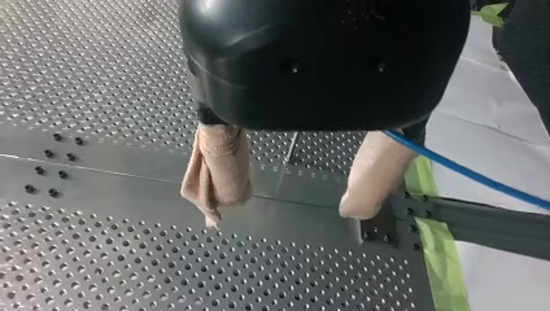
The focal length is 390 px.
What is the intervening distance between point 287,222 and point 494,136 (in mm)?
477

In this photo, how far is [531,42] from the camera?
3.041 feet

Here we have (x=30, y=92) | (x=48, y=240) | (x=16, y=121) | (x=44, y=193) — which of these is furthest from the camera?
(x=30, y=92)

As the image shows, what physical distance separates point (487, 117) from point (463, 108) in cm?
5.0

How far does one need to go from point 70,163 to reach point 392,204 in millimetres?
470

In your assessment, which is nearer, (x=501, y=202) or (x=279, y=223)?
(x=279, y=223)

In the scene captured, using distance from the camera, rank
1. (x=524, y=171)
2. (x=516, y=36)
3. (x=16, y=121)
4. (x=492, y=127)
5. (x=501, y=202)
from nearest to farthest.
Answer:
(x=16, y=121)
(x=501, y=202)
(x=524, y=171)
(x=492, y=127)
(x=516, y=36)

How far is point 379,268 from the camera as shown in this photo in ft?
1.757

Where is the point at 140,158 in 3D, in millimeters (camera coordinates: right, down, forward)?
(-201, -13, 573)

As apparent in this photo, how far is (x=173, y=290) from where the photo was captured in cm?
47.1

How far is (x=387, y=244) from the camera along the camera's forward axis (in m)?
0.559

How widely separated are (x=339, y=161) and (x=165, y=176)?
0.895 feet

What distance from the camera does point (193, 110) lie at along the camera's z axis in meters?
0.650

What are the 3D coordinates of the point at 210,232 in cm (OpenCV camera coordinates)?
(-9.1, 8.6, 52.1)

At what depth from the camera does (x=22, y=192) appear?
508 millimetres

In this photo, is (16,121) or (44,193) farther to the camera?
(16,121)

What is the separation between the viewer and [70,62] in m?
0.663

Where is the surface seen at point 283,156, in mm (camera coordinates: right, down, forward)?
(6, -19, 625)

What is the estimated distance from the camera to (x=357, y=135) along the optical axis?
26.97 inches

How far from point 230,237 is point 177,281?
87mm

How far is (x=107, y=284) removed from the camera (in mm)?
458

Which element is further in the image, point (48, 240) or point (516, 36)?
point (516, 36)

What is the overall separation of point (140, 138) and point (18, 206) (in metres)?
0.181
